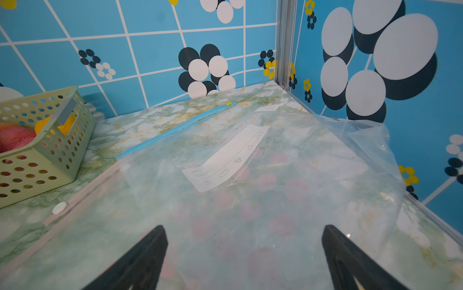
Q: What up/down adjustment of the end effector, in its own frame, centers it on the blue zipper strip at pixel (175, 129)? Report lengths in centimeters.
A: 4.8 down
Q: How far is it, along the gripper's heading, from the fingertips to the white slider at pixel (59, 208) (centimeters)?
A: 10.9
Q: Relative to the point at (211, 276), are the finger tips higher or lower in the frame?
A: higher
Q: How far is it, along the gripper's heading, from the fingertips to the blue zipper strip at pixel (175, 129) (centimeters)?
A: 26.5
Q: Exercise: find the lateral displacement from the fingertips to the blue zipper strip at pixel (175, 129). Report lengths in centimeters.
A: 14.4 left
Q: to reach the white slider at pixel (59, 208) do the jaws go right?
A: no
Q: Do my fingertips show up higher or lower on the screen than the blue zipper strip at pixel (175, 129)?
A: lower
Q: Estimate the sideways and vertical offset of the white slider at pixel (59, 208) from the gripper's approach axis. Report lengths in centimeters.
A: 27.0 left, 10.1 down
